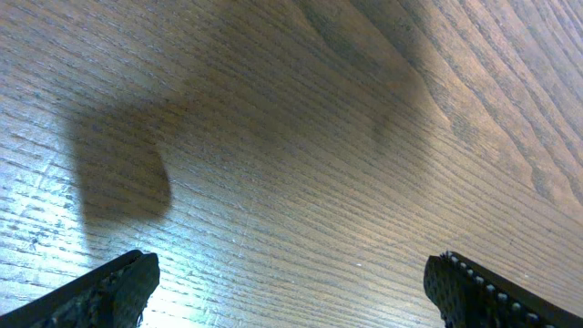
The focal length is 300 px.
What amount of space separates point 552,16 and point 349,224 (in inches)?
6.42

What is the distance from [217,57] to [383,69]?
73 mm

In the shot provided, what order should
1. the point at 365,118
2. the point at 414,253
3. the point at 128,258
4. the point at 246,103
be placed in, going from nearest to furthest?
the point at 128,258 < the point at 246,103 < the point at 365,118 < the point at 414,253

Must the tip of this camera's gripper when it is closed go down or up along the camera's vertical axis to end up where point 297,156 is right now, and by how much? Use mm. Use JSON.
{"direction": "up", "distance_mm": 37}

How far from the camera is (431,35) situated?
13.8 centimetres

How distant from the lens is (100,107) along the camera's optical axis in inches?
3.86

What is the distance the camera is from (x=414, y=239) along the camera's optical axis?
6.40 inches

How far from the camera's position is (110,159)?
0.336ft

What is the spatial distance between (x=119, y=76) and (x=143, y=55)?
0.01 metres

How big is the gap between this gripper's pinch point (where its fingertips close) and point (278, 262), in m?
0.04

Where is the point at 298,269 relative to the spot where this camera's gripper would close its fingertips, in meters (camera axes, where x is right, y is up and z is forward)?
(0.003, -0.016, 0.045)

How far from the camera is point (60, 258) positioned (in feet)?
0.34

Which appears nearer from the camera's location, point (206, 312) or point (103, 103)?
point (103, 103)

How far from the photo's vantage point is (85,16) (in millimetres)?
92

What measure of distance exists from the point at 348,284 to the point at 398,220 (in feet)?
0.14

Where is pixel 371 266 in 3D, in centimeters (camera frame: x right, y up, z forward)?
(4.1, -5.4, 15.6)

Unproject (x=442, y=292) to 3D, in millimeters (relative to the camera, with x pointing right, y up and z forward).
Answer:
(47, -41, 94)

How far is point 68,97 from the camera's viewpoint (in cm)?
9.4

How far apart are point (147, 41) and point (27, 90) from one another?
39mm

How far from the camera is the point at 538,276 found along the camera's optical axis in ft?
0.71

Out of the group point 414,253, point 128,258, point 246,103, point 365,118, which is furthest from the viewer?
point 414,253

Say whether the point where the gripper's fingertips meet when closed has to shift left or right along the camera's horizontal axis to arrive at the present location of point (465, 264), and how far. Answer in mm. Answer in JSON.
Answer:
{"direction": "right", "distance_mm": 50}

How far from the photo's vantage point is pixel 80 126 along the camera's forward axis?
0.10 m

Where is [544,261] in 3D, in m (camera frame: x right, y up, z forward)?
(0.183, -0.071, 0.214)

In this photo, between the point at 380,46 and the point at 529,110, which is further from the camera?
the point at 529,110

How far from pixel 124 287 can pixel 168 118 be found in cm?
5.6

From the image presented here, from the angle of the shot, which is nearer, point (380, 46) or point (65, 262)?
point (65, 262)
